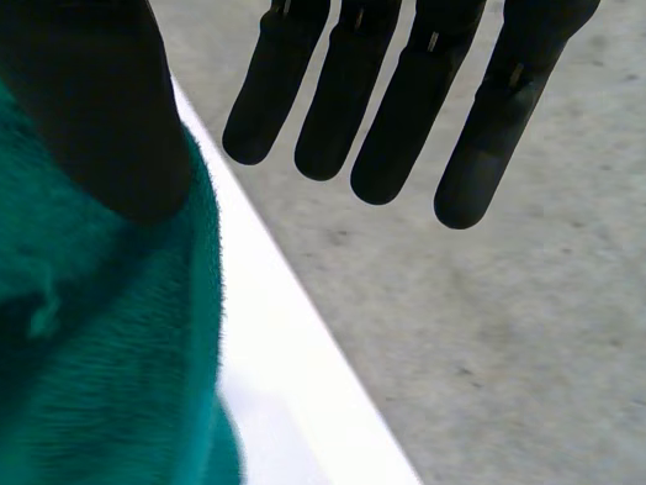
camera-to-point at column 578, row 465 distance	49.9 cm
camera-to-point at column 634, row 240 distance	47.5 cm
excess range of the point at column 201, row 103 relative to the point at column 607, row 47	15.0 cm
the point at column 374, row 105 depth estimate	55.8 cm
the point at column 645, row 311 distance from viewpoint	47.5 cm
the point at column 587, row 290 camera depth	49.0 cm
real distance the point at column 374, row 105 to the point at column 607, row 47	23.6 cm
